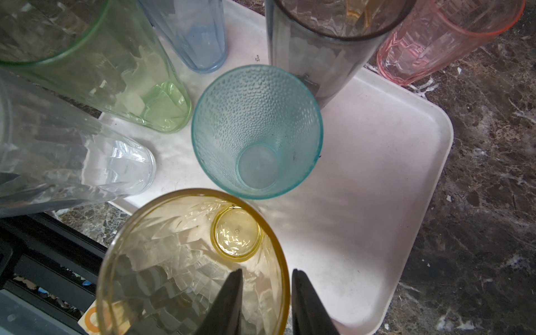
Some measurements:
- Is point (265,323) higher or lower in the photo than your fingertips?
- Lower
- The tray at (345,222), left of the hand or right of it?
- Right
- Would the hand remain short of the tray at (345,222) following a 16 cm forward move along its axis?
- No
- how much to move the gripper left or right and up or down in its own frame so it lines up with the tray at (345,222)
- 9.3 cm to the right, 6.1 cm down
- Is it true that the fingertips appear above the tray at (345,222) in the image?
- No
